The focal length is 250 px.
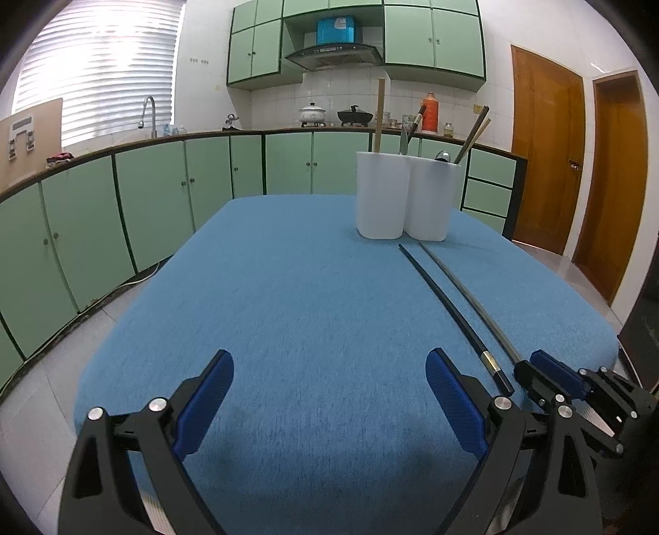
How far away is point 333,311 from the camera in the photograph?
0.683 feet

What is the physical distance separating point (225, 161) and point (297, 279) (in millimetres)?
1721

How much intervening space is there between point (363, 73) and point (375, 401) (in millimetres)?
2573

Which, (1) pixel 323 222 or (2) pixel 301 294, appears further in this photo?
(1) pixel 323 222

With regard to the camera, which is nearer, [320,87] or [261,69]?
[261,69]

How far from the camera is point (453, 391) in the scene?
82 millimetres

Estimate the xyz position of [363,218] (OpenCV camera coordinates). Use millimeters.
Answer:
(49, -90, 351)

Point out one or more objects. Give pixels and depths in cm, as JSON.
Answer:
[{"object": "grey chopstick", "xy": [467, 294], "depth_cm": 23.3}, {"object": "blue cloth-covered table", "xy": [288, 308], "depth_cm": 21.0}, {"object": "black chopstick", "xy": [446, 302], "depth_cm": 21.6}]

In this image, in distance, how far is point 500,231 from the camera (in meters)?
1.562

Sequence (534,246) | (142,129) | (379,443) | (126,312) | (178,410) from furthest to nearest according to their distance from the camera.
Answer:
1. (534,246)
2. (142,129)
3. (126,312)
4. (379,443)
5. (178,410)

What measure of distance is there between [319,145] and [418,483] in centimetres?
203.8

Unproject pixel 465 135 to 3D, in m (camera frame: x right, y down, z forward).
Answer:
(1.198, -1.289, 1.724)

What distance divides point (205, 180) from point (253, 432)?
1700 millimetres

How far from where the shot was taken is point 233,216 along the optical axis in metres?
0.438

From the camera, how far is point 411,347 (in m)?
0.173

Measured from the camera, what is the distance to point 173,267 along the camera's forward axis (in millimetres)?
266

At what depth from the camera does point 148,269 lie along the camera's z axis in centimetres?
119.7

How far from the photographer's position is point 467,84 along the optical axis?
4.389 ft
